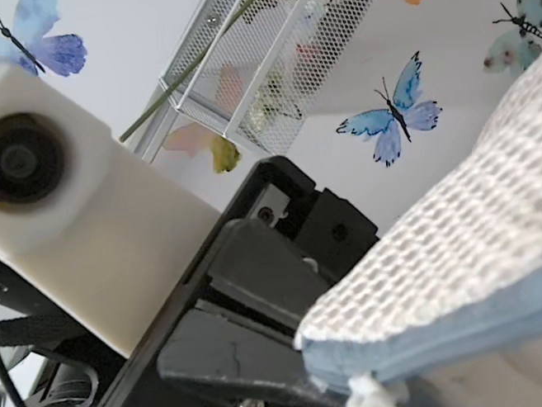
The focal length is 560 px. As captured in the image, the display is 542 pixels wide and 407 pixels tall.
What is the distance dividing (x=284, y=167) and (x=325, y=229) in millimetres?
23

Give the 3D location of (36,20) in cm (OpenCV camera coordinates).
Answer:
(-23.0, -17.6, 65.3)

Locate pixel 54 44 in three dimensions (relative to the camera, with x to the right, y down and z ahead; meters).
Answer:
(-0.216, -0.155, 0.661)

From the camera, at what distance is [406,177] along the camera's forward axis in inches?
29.37

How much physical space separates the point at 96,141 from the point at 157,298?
46 mm

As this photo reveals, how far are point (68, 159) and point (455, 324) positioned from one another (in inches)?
4.23

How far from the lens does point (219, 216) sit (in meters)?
0.179

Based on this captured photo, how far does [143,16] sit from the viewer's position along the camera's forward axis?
65.9 centimetres

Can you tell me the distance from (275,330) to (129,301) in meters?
0.045

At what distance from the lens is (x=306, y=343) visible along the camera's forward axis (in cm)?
9.6

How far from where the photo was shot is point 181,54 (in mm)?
598

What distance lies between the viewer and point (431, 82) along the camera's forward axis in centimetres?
71.1

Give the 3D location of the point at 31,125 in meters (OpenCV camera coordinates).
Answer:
(-0.049, -0.015, 0.134)

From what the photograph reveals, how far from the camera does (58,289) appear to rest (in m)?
0.152

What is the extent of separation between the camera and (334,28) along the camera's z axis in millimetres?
496

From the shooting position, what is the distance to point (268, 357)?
134 mm
